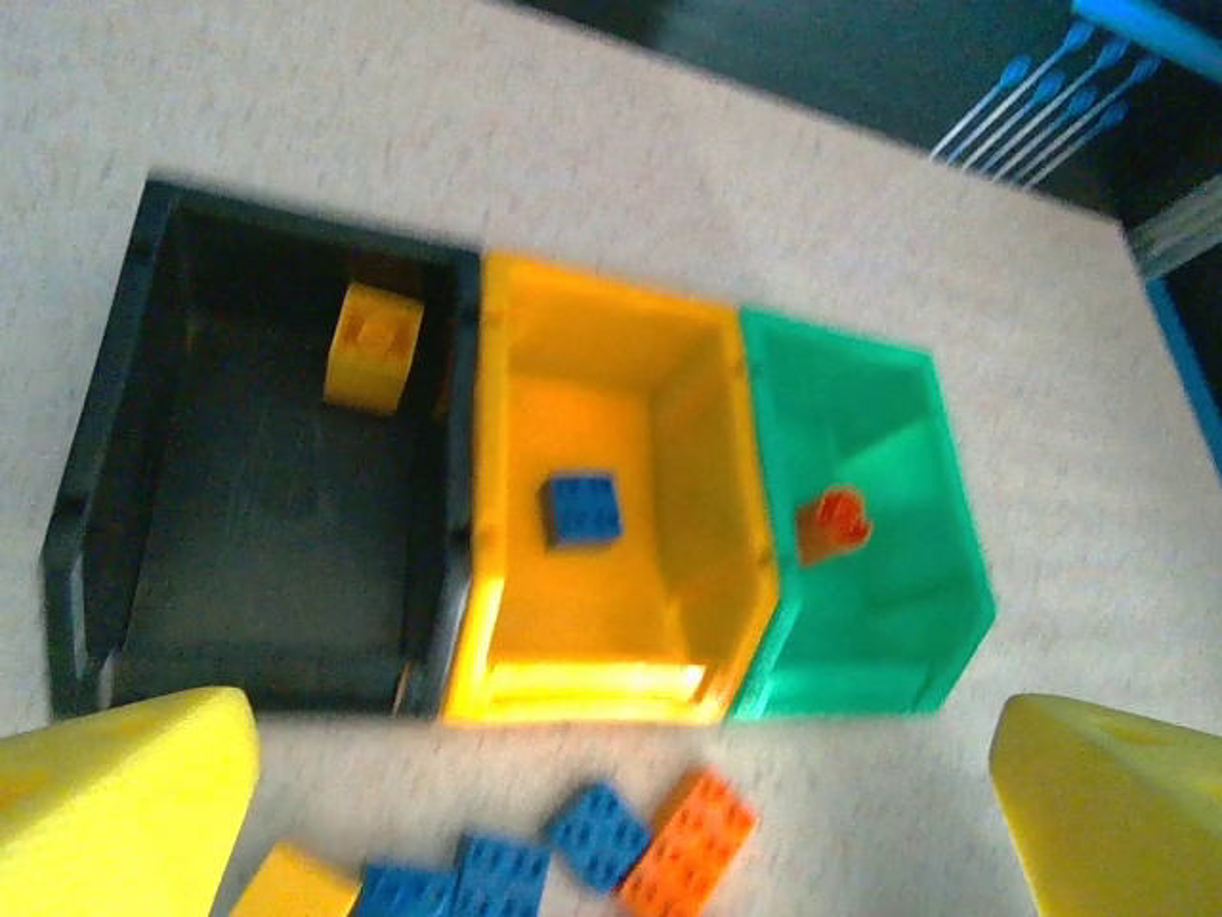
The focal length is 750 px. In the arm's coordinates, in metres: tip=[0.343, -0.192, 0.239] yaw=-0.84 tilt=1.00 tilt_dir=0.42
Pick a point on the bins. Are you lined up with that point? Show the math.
Bins: pixel (707, 438)
Where the gripper would land if lowered straight down: (367, 787)
Offset right in the picture ≈ 0.119 m
Offset up in the picture ≈ 0.147 m
Picture right, in the arm's axes = (cos(yaw), sin(yaw)) = (cos(-0.84), sin(-0.84)) = (0.667, -0.745)
Picture up, in the arm's axes = (-sin(yaw), cos(yaw)) = (0.745, 0.667)
Move = offset right × picture right + offset up × picture up = 0.119 × (0.667, -0.745) + 0.147 × (0.745, 0.667) = (0.189, 0.009) m
Goal = tip + move = (0.343, -0.192) + (0.189, 0.009) = (0.532, -0.183) m
Distance to move = √(0.189² + 0.009²) = 0.189 m
Lined up (within 0.02 m)? 0.189 ≥ 0.02, so no
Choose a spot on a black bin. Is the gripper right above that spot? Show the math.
Black bin: pixel (117, 438)
Where the gripper would land if lowered straight down: (367, 787)
Offset right in the picture ≈ -0.100 m
Offset up in the picture ≈ 0.094 m
Picture right, in the arm's axes = (cos(yaw), sin(yaw)) = (cos(-0.84), sin(-0.84)) = (0.667, -0.745)
Picture up, in the arm's axes = (-sin(yaw), cos(yaw)) = (0.745, 0.667)
Move = offset right × picture right + offset up × picture up = -0.100 × (0.667, -0.745) + 0.094 × (0.745, 0.667) = (0.003, 0.137) m
Goal = tip + move = (0.343, -0.192) + (0.003, 0.137) = (0.346, -0.055) m
Distance to move = √(0.003² + 0.137²) = 0.137 m
Lined up (within 0.02 m)? 0.137 ≥ 0.02, so no
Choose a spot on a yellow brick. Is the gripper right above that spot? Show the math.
Yellow brick: pixel (373, 342)
Where the gripper would land if lowered straight down: (367, 787)
Offset right in the picture ≈ -0.029 m
Offset up in the picture ≈ 0.167 m
Picture right, in the arm's axes = (cos(yaw), sin(yaw)) = (cos(-0.84), sin(-0.84)) = (0.667, -0.745)
Picture up, in the arm's axes = (-sin(yaw), cos(yaw)) = (0.745, 0.667)
Move = offset right × picture right + offset up × picture up = -0.029 × (0.667, -0.745) + 0.167 × (0.745, 0.667) = (0.105, 0.133) m
Goal = tip + move = (0.343, -0.192) + (0.105, 0.133) = (0.448, -0.059) m
Distance to move = √(0.105² + 0.133²) = 0.169 m
Lined up (within 0.02 m)? 0.169 ≥ 0.02, so no
